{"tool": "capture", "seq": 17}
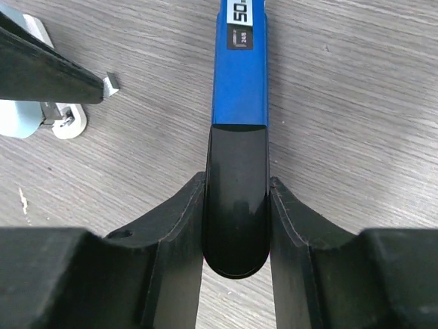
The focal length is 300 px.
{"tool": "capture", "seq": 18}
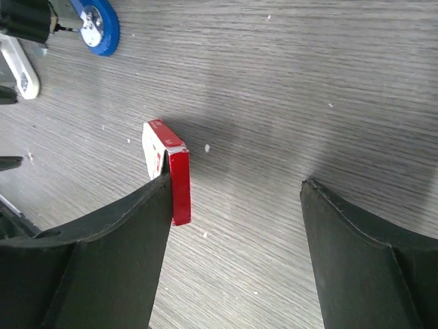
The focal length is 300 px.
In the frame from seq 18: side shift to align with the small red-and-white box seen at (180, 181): Left 0.03 m.
